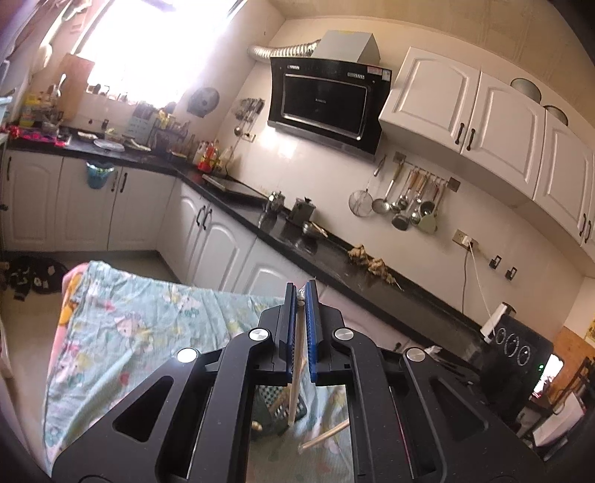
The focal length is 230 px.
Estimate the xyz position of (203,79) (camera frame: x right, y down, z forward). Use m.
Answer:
(-0.827, -1.387, 1.544)

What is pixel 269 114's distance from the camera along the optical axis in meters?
1.57

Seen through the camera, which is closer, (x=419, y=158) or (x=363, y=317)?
(x=363, y=317)

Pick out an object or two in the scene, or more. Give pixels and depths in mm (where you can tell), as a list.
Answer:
- table (141, 327): 410 mm
- single chopstick (296, 366)
- green basket (277, 407): 333 mm

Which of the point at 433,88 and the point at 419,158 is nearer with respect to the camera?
the point at 433,88

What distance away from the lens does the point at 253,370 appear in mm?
66

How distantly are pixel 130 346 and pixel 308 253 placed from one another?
0.76 meters

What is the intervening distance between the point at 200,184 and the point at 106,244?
783mm

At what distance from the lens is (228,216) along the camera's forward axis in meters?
1.13

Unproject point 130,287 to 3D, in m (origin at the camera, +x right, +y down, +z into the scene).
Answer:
(-0.455, 0.139, 0.494)

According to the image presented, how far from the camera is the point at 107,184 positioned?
962 millimetres

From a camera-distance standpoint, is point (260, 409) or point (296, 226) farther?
point (296, 226)

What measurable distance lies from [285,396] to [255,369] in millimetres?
367

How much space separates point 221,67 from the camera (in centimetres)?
159.9

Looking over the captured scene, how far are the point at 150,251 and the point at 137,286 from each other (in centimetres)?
115.8

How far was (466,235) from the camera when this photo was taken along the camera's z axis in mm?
1042

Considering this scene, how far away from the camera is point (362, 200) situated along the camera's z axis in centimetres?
130.5

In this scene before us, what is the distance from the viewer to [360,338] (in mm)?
77
